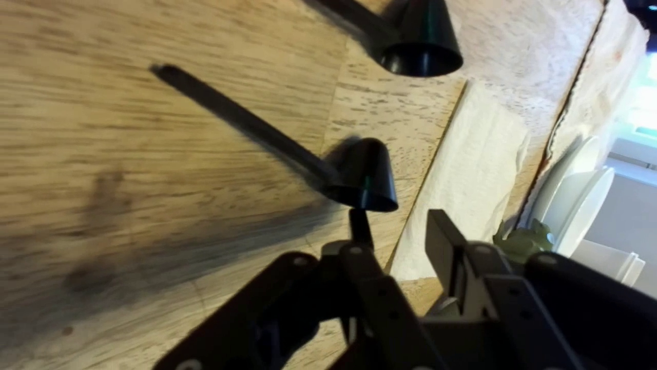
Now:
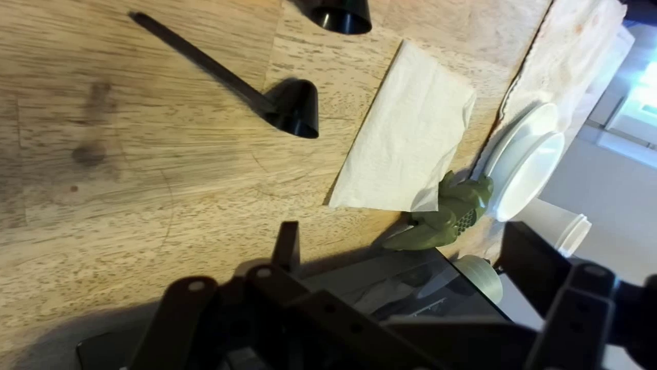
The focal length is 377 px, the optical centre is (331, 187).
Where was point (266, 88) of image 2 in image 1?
[324, 153]
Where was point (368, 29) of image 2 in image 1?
[457, 66]
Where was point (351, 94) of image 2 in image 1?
[414, 149]
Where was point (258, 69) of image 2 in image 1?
[316, 130]
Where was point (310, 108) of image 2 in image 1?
[383, 174]
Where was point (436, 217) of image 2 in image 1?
hidden
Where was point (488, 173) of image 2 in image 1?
[541, 219]
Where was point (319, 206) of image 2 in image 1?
hidden
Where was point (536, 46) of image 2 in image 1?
[582, 77]
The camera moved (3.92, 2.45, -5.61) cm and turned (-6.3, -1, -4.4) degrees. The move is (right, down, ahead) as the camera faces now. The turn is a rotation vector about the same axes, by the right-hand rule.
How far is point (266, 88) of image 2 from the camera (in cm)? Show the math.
In image 1: (324, 153)
Lens distortion: small
Corrected for the turn = (324, 153) rotated by (6.3, 1, 4.4) degrees = (335, 110)
Disparity in x = 335 - 266 = 69 px
Pixels from centre = 335 - 331 = 4 px
Depth = (focal length · move right - pixels from centre · move ahead) / disparity = (377 · 3.92 - 4 · (-5.61)) / 69 = (1477.84 - (-22.44)) / 69 = 1500.28 / 69 = 21.7 cm
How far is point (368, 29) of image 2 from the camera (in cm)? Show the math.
In image 1: (457, 66)
Lens distortion: small
Corrected for the turn = (457, 66) rotated by (6.3, 1, 4.4) degrees = (481, 28)
Disparity in x = 481 - 368 = 113 px
Pixels from centre = 481 - 331 = 150 px
Depth = (focal length · move right - pixels from centre · move ahead) / disparity = (377 · 3.92 - 150 · (-5.61)) / 113 = (1477.84 - (-841.5)) / 113 = 2319.34 / 113 = 20.5 cm
